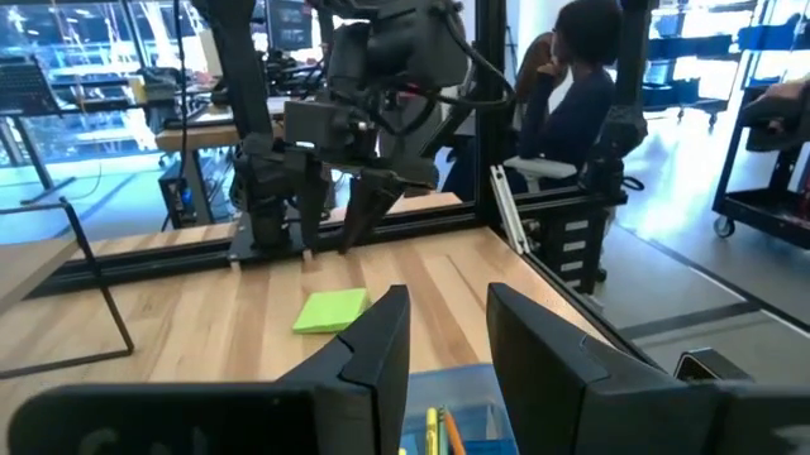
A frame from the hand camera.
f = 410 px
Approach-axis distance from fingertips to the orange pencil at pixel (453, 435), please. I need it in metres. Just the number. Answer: 0.158
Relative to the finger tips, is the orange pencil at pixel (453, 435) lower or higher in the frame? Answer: lower
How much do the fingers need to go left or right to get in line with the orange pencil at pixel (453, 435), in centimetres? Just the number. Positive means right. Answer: +2.5
